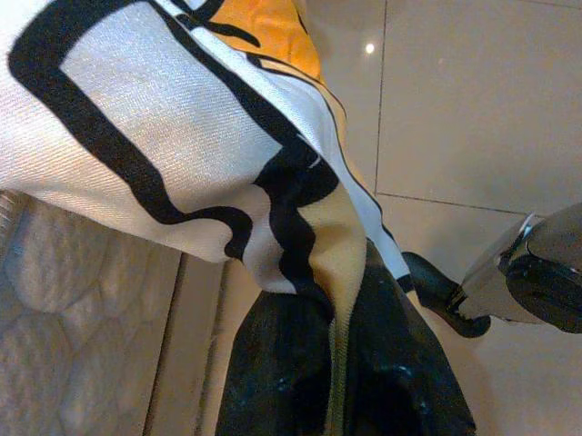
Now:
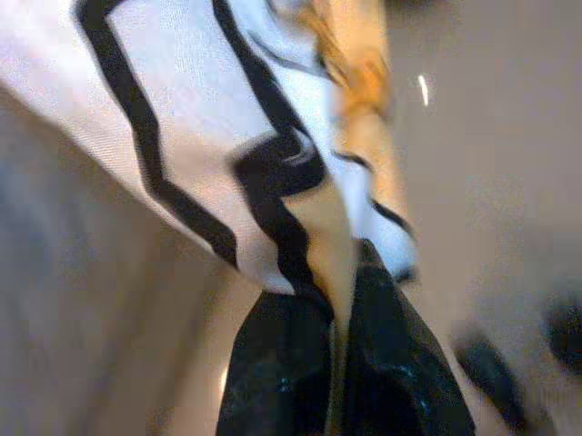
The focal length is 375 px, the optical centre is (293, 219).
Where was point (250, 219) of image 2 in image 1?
moved
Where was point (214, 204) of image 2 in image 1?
moved
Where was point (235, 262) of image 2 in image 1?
on the gripper
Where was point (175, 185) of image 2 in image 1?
moved
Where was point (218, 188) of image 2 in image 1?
moved
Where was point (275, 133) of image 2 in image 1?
moved
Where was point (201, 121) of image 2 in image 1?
moved
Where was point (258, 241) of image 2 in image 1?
moved
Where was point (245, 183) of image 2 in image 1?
moved
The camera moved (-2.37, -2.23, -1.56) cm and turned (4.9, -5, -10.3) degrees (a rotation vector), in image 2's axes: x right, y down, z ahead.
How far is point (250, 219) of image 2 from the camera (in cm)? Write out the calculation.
In image 1: it moved, so can't triangulate
Depth by eye ≈ 6.6 cm
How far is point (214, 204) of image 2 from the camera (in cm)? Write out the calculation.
In image 1: it moved, so can't triangulate
Depth by eye ≈ 6.8 cm
